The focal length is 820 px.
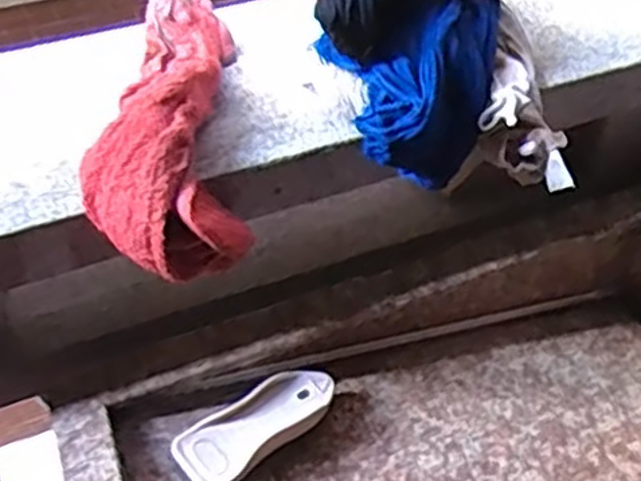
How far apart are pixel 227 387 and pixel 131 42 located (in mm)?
303

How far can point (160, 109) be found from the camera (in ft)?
1.851

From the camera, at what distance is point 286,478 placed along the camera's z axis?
66.9cm

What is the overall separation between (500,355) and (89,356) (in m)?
0.371

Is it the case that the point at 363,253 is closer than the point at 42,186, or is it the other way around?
the point at 42,186

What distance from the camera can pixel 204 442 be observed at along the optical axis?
645mm

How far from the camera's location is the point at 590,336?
0.817 m

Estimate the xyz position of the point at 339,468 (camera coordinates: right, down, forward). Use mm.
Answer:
(18, 186, 681)

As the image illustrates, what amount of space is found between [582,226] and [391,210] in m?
0.185

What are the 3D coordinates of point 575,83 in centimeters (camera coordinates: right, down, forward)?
(20.8, -12.8, 64.2)

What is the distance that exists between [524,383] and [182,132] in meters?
0.406

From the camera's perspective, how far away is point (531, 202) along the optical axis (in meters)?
0.789

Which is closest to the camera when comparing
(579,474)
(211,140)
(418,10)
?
(418,10)

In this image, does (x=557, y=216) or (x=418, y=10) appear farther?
(x=557, y=216)

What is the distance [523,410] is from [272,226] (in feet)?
0.952

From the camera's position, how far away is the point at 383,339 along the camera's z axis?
77.5 centimetres

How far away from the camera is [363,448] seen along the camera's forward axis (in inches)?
27.39

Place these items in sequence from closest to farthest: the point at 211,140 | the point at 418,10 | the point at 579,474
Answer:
the point at 418,10
the point at 211,140
the point at 579,474

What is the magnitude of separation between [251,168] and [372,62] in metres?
0.118

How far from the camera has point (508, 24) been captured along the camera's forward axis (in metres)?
0.639

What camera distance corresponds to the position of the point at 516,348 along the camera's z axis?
78.9 cm

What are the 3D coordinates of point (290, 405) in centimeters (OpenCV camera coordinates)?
(-2.1, 13.3, 67.8)

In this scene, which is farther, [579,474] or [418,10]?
[579,474]
